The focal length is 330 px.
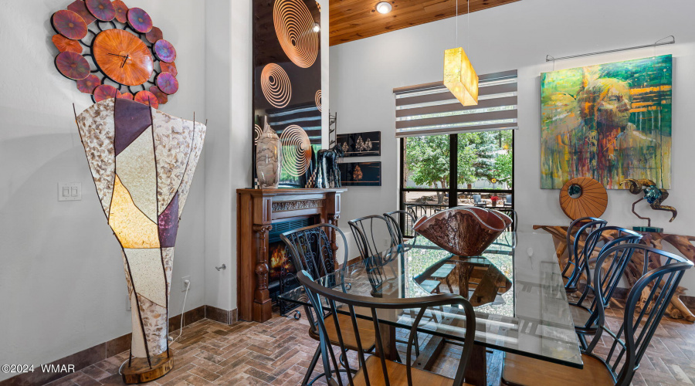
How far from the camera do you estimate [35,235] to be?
6.18 feet

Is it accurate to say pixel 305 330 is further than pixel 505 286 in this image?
Yes

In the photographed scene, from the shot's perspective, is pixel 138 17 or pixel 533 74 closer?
pixel 138 17

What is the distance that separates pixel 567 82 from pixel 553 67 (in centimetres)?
25

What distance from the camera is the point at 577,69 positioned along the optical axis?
3434 mm

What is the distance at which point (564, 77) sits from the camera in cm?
347

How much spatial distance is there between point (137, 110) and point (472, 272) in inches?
77.9

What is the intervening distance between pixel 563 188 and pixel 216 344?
11.6 ft

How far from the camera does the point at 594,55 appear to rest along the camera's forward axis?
3.41 meters

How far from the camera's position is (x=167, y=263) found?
1.98m

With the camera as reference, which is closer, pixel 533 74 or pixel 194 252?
pixel 194 252

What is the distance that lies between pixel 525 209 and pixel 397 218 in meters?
1.53

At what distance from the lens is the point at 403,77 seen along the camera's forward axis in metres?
4.43

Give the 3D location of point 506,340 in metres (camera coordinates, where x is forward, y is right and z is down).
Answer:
(1.03, 0.49, 0.46)

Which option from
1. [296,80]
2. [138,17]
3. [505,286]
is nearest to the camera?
[505,286]

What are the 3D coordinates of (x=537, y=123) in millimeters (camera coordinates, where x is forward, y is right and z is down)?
(3645, 2086, -761)

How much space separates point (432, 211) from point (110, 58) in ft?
11.8

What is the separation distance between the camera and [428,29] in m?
4.26

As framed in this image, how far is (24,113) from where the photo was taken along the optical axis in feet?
6.06

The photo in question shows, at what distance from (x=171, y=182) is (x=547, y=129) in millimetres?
3623

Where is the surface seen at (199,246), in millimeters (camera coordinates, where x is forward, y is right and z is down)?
(2814, -1257, 456)

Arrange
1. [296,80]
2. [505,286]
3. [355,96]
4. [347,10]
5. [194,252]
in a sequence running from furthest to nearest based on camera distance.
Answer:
[355,96] > [347,10] > [296,80] > [194,252] > [505,286]

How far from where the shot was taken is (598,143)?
132 inches
